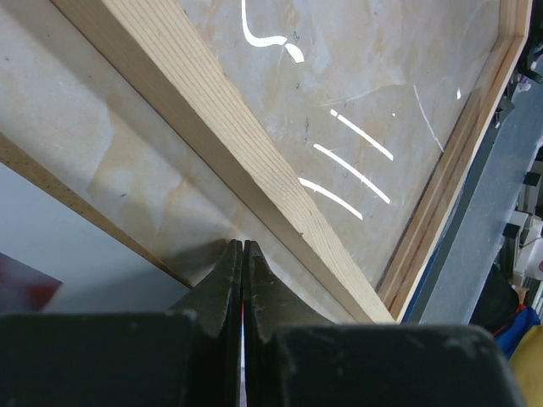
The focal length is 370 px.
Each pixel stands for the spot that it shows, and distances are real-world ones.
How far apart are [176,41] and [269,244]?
0.108 meters

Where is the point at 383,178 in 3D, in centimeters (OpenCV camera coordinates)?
(7.5, -1.7, 25.5)

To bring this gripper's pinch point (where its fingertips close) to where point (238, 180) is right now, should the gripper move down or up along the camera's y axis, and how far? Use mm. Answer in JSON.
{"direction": "up", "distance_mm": 27}

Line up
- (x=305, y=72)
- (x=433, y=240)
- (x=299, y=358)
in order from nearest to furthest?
(x=299, y=358)
(x=305, y=72)
(x=433, y=240)

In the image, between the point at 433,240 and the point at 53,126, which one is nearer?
the point at 53,126

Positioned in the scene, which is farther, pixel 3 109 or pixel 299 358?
pixel 3 109

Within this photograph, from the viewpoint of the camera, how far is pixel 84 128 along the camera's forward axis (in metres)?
0.092

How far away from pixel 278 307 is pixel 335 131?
0.416 feet

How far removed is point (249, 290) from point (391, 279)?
239 millimetres

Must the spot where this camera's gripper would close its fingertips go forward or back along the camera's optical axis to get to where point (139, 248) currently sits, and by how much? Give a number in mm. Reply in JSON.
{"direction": "back", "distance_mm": 33}

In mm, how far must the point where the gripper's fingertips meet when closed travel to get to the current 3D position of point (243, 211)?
16

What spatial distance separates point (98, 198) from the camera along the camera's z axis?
100 millimetres

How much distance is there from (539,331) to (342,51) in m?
1.156

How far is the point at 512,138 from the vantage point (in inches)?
22.97

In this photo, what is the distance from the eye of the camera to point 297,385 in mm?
30

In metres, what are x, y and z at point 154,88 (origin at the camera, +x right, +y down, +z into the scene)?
(-0.030, -0.030, 0.092)

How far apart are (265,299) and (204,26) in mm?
84

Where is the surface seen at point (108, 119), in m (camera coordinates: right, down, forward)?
(-0.045, -0.023, 0.096)

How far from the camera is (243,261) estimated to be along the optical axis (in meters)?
0.123

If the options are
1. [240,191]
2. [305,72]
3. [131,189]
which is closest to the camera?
[131,189]

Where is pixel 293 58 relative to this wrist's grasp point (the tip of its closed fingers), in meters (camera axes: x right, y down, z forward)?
(0.021, -0.078, 0.001)

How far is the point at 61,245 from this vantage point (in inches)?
3.63

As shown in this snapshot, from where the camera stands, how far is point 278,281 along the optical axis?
10.1 cm

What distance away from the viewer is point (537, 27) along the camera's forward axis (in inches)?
17.10

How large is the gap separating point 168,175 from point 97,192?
0.024m

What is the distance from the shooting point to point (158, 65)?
0.081 metres

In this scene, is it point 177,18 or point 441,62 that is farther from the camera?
point 441,62
